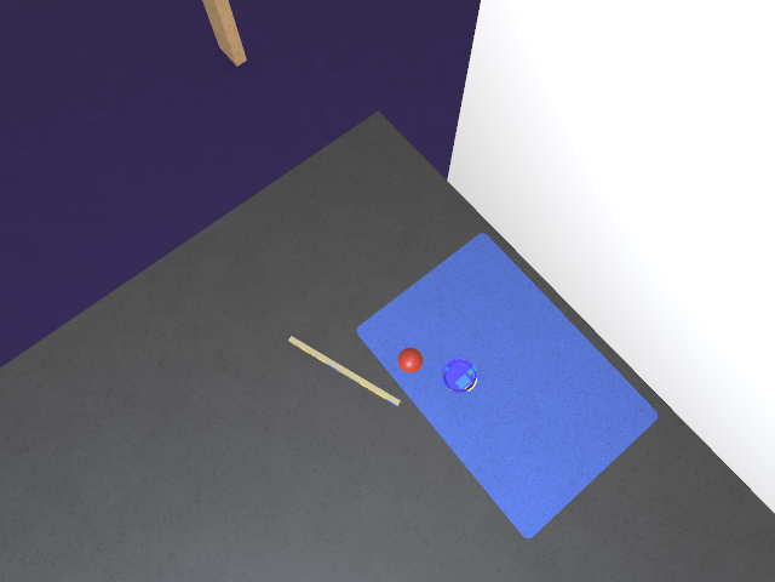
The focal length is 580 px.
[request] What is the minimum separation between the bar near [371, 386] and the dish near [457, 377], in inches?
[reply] 3
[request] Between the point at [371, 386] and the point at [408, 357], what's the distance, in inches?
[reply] 3
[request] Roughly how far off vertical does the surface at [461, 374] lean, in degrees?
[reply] 89
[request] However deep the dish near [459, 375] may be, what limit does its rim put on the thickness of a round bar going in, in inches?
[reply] 2
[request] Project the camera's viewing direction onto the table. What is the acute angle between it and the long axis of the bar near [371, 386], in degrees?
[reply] 60
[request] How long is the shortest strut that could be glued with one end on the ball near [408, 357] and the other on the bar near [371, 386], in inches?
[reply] 2
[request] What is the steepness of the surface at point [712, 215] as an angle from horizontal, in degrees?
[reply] 90
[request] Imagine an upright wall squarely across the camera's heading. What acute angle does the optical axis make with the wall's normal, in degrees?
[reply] 70
